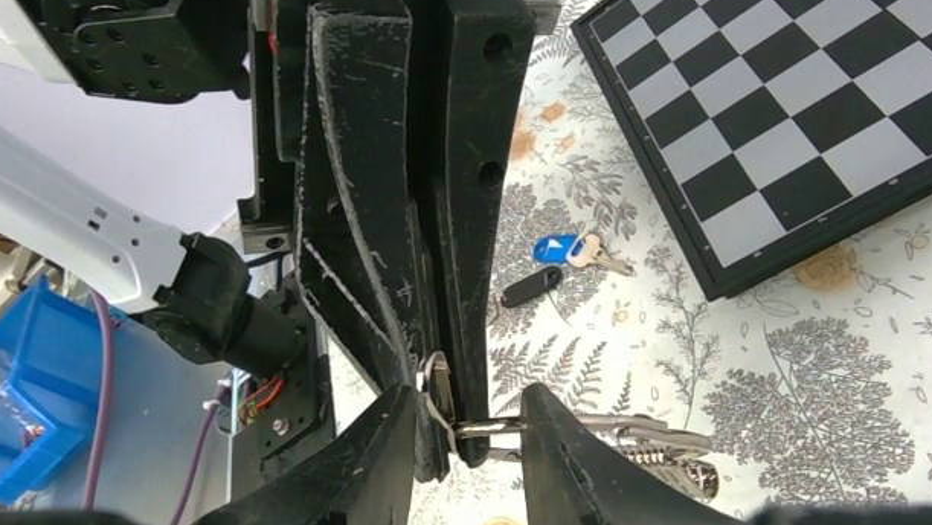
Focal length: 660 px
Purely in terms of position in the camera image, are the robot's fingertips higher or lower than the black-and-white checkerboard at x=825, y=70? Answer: lower
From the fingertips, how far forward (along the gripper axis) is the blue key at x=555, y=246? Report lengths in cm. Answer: 26 cm
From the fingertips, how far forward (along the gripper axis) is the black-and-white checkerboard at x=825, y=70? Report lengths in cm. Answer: 27 cm
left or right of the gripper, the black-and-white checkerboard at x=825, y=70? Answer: right
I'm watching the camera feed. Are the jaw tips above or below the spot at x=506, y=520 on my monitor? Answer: above
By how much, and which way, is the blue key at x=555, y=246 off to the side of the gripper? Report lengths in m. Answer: right by 0.06 m
